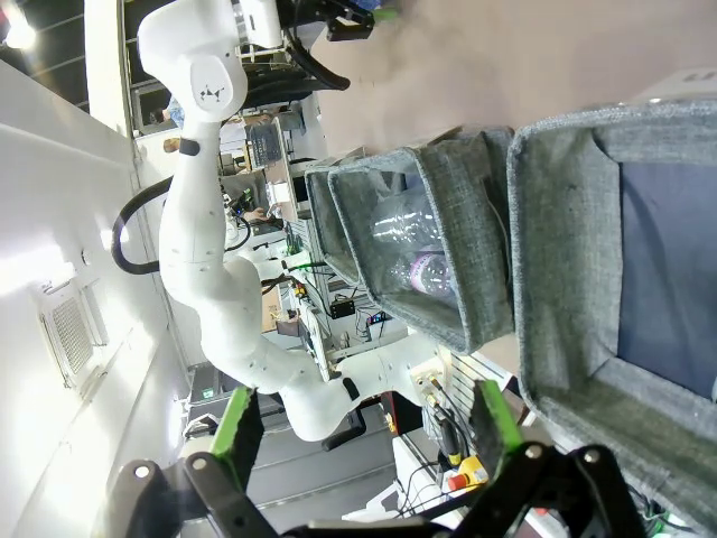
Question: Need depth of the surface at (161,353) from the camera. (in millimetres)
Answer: about 4804 millimetres

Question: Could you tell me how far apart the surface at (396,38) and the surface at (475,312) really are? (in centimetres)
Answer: about 40.9 centimetres

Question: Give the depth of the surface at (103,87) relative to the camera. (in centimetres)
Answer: about 445.0 centimetres

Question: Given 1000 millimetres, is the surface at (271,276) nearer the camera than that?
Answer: no

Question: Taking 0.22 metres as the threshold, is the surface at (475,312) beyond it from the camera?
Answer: yes

